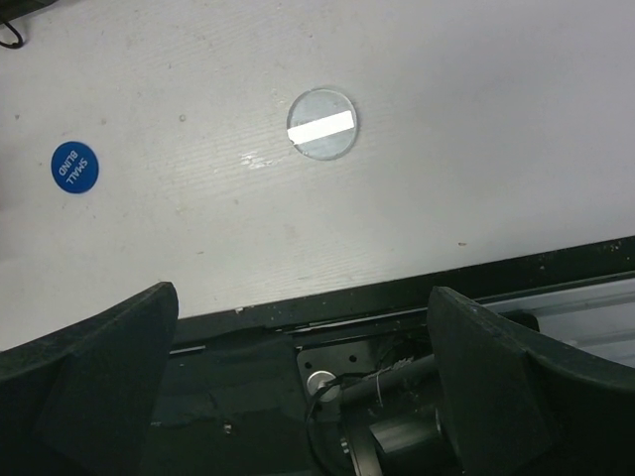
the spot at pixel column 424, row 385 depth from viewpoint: 0.232 m
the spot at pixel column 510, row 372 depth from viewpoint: 0.087 m
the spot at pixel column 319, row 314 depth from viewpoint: 0.379 m
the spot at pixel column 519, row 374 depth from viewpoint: 0.084 m
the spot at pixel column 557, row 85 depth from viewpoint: 0.320 m
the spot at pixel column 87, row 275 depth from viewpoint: 0.413 m
